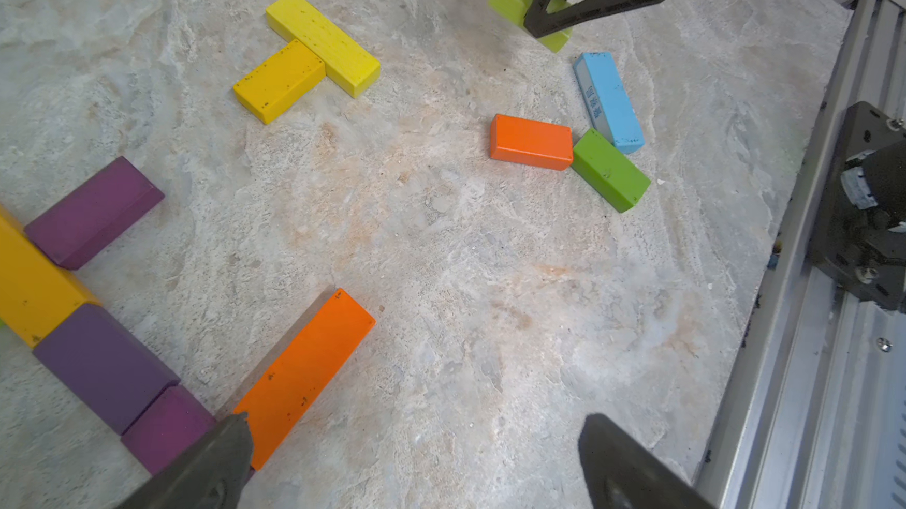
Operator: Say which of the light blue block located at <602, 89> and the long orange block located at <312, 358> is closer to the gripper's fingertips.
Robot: The long orange block
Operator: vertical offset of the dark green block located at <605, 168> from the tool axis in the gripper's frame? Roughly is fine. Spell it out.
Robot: One centimetre up
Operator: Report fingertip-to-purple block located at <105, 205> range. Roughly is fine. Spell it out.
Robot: Twenty centimetres
